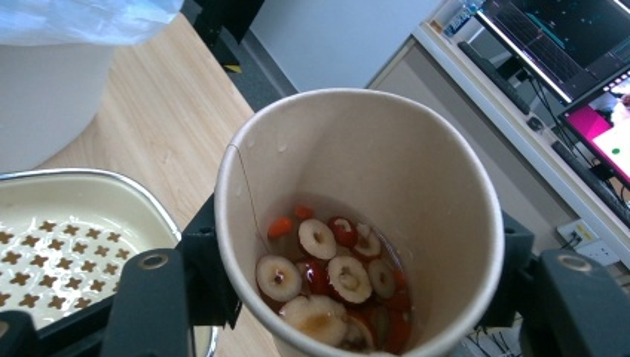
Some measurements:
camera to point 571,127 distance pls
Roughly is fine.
About 56 in from the camera.
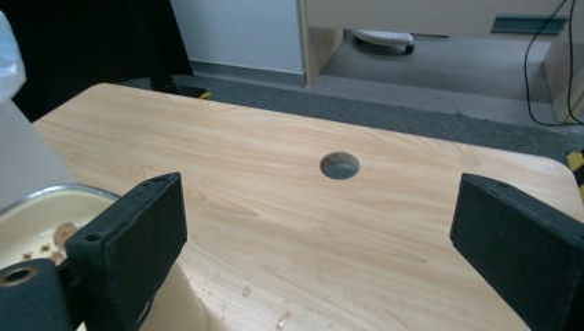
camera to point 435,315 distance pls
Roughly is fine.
About 10 in from the camera.
